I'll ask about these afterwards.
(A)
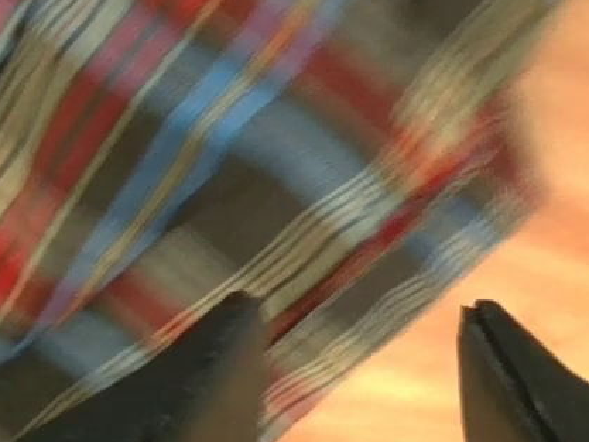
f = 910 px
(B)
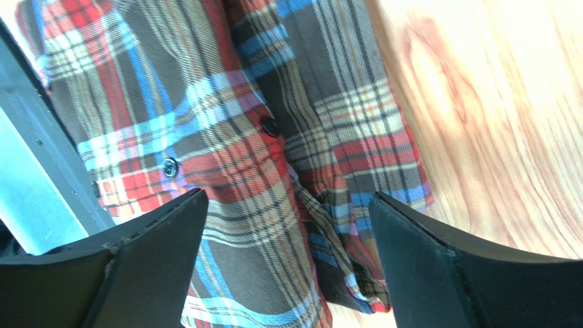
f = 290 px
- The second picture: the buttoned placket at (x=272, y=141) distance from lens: 148mm
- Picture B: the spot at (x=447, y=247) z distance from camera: 77mm
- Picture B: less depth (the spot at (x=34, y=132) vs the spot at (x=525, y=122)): the spot at (x=525, y=122)
